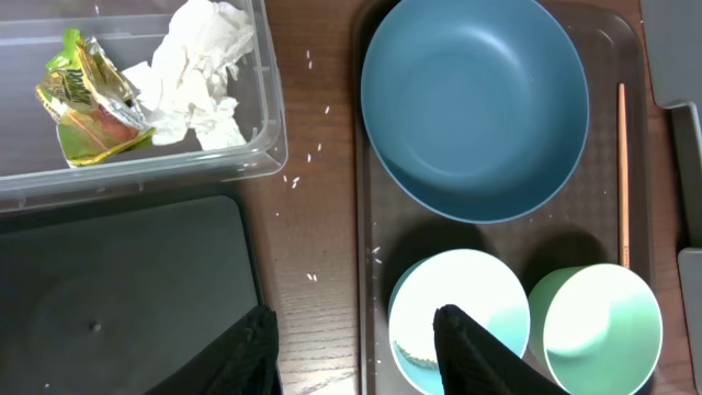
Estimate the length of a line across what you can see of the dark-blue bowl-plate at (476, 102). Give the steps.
True size ≈ 19.5 cm
Edge pixels: (362, 111), (588, 111)
Size in the image = 588 − 362 = 226 px
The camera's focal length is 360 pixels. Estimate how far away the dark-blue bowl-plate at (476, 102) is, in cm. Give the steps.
Distance = focal length × true size / size in the image = 360 × 19.5 / 226 = 31.1 cm
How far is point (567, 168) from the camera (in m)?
0.30
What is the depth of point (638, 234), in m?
0.36
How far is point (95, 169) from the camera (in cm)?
18.8
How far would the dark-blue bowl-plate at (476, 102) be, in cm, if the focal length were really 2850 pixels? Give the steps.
Distance = focal length × true size / size in the image = 2850 × 19.5 / 226 = 245.9 cm
